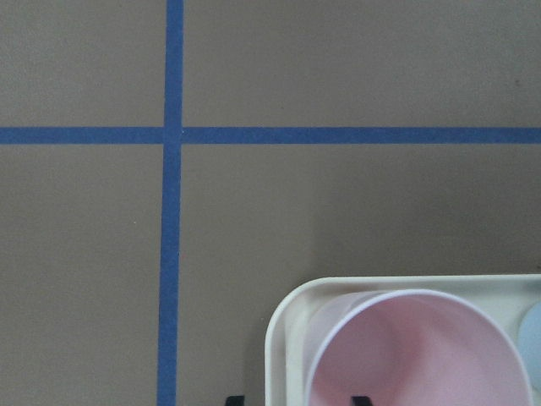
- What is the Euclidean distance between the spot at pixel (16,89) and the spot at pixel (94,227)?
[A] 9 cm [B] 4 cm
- A
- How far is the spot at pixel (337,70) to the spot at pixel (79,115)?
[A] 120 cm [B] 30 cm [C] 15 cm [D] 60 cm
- C
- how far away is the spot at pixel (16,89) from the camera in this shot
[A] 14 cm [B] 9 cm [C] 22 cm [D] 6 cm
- C
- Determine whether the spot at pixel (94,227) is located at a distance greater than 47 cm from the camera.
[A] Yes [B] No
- B
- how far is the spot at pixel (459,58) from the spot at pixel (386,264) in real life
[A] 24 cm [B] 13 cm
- B
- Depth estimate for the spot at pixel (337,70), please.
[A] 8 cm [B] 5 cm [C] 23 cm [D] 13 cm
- C
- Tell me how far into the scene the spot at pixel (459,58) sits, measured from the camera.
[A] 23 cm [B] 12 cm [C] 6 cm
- A
